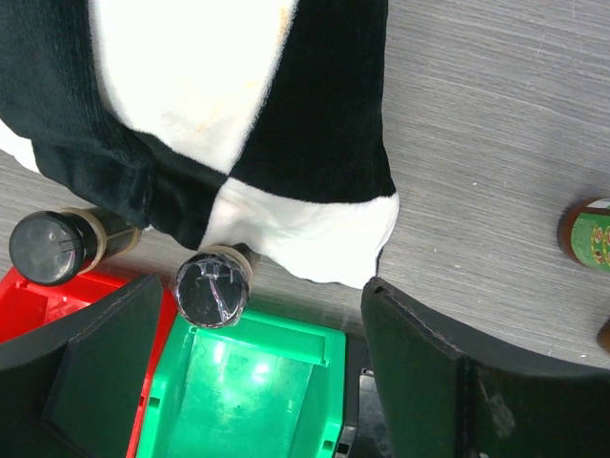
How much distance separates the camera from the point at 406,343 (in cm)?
10.6

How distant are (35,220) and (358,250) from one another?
7.69 inches

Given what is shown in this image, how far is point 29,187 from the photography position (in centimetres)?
30.0

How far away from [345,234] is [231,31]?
146 mm

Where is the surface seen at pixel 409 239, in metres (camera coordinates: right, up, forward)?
(0.079, -0.008, 0.327)

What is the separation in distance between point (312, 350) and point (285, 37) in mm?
203

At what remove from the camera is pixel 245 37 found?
0.157 m

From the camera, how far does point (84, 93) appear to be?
0.516ft

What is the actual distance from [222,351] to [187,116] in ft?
0.688

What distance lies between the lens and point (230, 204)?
230 millimetres

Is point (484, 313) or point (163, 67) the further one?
point (484, 313)

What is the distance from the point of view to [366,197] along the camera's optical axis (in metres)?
0.245

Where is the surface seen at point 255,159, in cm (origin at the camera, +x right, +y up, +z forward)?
(-2.3, 3.2, 19.1)

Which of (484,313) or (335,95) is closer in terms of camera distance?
(335,95)

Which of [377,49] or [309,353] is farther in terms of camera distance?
[309,353]

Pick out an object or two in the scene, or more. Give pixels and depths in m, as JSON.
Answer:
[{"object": "dark bottle", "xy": [57, 244], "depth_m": 0.205}]

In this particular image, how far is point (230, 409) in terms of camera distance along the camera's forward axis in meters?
0.331

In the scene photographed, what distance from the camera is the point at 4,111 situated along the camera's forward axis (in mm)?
180
